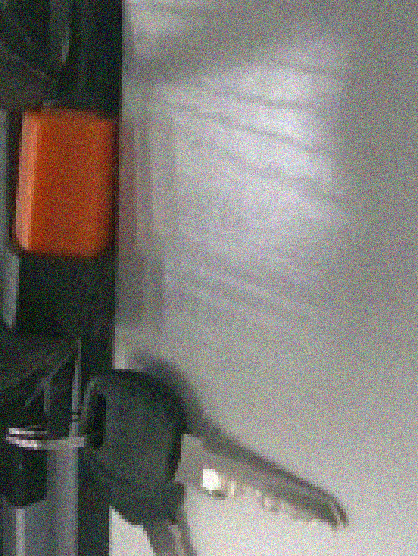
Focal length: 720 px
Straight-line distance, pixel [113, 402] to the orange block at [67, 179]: 4.4 centimetres.
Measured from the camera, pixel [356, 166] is 9.6 centimetres away.
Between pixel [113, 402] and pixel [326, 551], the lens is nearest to pixel [326, 551].
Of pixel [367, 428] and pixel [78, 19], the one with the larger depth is pixel [78, 19].
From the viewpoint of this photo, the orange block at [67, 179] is 13.0 centimetres away.
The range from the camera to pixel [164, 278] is 13.1 centimetres.
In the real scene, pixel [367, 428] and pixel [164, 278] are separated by 4.5 centimetres, point to point.
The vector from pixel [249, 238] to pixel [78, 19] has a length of 5.3 centimetres.
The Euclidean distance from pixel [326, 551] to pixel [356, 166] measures 5.9 centimetres.
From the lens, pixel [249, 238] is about 11.3 centimetres away.
